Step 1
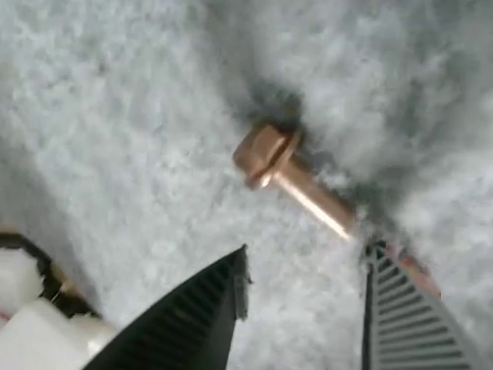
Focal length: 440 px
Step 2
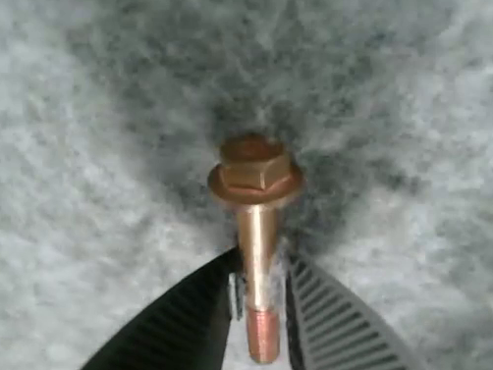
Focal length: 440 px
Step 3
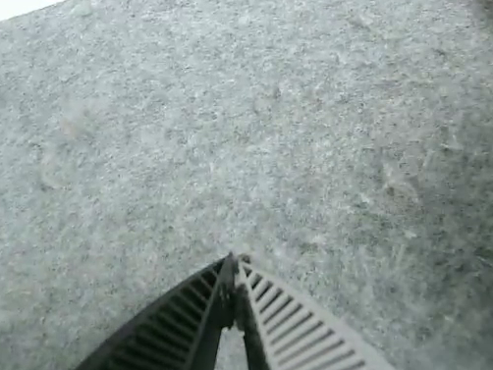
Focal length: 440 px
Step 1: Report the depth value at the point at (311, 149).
Around 11.4 centimetres.
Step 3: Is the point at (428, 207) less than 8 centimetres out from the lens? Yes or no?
No.
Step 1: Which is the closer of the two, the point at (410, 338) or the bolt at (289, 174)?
The point at (410, 338).
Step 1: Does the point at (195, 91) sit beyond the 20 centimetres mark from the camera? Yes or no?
No.
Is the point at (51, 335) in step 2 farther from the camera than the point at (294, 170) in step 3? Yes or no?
No.
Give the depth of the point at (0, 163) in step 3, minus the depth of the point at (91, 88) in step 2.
19.3 centimetres.
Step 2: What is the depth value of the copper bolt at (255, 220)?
Around 9.6 centimetres.
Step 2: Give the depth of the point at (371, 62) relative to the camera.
Around 7.5 centimetres.
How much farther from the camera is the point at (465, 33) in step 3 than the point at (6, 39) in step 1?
12.5 centimetres.
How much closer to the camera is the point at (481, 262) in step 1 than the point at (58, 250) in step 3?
11.9 centimetres.
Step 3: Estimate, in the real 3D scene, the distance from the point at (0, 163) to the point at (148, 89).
Around 10.3 centimetres.
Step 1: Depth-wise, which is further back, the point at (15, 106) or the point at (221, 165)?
The point at (15, 106).
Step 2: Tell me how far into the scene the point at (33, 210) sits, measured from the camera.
Around 11.5 centimetres.
